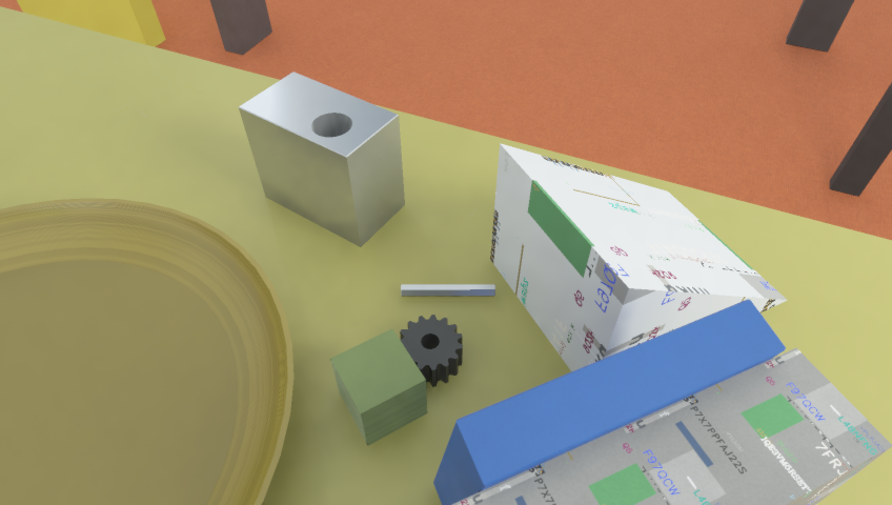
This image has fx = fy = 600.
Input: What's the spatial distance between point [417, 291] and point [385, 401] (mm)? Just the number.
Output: 81
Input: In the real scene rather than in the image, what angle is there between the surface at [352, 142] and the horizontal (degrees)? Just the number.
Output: 1
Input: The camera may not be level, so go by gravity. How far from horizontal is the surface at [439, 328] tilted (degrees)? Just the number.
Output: 1
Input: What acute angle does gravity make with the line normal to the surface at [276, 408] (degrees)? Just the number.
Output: 41
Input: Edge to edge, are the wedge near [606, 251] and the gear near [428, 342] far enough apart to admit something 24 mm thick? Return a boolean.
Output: True
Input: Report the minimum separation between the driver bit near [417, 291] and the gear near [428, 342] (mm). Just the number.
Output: 21
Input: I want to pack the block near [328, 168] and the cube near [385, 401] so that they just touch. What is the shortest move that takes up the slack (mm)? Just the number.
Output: 81
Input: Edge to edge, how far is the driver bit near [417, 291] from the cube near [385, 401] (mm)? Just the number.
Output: 40
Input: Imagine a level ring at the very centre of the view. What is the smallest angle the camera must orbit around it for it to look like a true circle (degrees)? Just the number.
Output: 42
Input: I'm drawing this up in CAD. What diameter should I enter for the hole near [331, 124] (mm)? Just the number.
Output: 21
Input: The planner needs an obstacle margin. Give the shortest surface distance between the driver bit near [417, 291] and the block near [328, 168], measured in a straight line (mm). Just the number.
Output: 40
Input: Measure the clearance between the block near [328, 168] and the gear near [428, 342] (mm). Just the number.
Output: 70
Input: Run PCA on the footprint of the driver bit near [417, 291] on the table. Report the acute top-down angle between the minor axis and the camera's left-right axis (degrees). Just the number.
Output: 90
